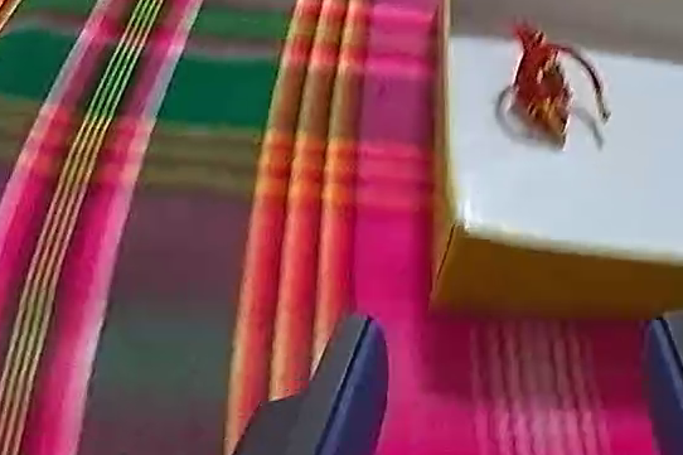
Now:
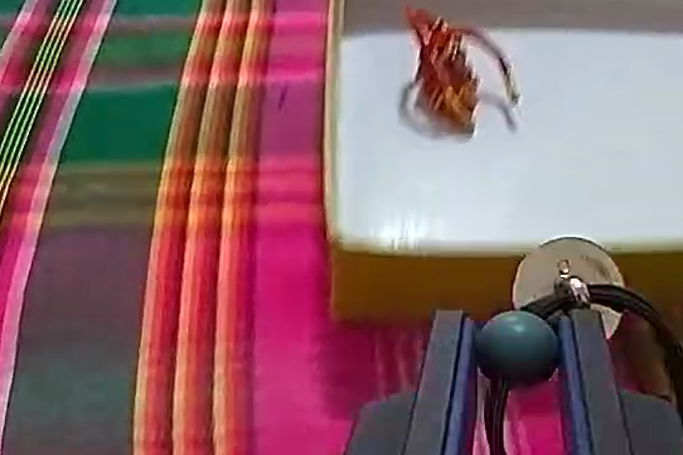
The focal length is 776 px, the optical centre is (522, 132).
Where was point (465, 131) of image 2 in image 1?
[557, 141]
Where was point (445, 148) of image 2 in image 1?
[538, 154]
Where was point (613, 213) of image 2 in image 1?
out of view
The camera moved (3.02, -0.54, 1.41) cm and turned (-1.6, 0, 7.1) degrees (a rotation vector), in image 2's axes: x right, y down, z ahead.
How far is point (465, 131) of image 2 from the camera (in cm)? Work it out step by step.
Same point in image 1: (557, 141)
Lens distortion: small
With the camera's turn undone = (557, 141) rotated by (1.6, 0, -7.1) degrees = (557, 115)
Shift in x = 557 - 465 = 92 px
Pixels from centre = 557 - 522 = 35 px
Depth = (focal length · move right - pixels from centre · move ahead) / shift = (776 · 3.02 - 35 · 1.41) / 92 = (2343.52 - 49.35) / 92 = 2294.17 / 92 = 24.9 cm
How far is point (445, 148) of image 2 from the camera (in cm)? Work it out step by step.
Same point in image 1: (538, 154)
Lens distortion: small
With the camera's turn undone = (538, 154) rotated by (1.6, 0, -7.1) degrees = (539, 130)
Shift in x = 539 - 445 = 94 px
Pixels from centre = 539 - 522 = 17 px
Depth = (focal length · move right - pixels from centre · move ahead) / shift = (776 · 3.02 - 17 · 1.41) / 94 = (2343.52 - 23.97) / 94 = 2319.55 / 94 = 24.7 cm
